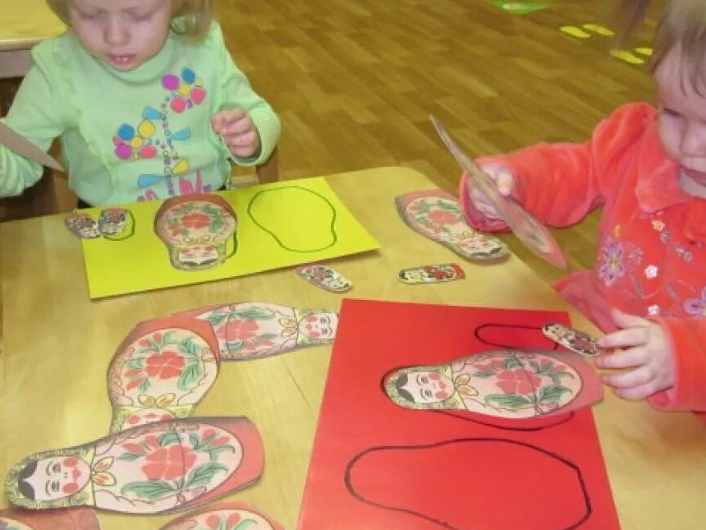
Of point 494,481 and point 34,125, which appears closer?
point 494,481

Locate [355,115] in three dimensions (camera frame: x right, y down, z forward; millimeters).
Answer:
(7, -500, 2719)

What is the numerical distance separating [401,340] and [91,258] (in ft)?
1.05

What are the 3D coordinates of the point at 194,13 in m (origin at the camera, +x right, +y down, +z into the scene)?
(-0.20, -0.32, 1.03)

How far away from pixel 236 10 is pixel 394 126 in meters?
1.56

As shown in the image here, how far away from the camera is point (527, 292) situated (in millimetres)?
759

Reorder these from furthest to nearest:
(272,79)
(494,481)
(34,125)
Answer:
(272,79) → (34,125) → (494,481)

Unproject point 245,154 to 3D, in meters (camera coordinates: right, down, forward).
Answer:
(-0.13, -0.14, 1.00)

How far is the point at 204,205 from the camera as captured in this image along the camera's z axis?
89 cm

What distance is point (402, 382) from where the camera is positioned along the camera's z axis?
2.09 feet

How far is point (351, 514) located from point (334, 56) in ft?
9.54

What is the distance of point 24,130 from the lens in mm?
990

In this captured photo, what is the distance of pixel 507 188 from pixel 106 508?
0.50 meters

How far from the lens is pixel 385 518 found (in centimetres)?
52

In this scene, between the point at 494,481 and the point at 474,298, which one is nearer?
the point at 494,481

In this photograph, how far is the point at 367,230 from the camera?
0.85 m

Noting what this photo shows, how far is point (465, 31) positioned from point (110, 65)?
2687 millimetres

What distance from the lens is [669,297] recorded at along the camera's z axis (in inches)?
32.3

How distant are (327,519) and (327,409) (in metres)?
0.11

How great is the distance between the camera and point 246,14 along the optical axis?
12.3 ft

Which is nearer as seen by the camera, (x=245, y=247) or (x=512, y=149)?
(x=245, y=247)

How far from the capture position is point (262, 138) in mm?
1036

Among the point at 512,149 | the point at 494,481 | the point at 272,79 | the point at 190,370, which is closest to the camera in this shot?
the point at 494,481
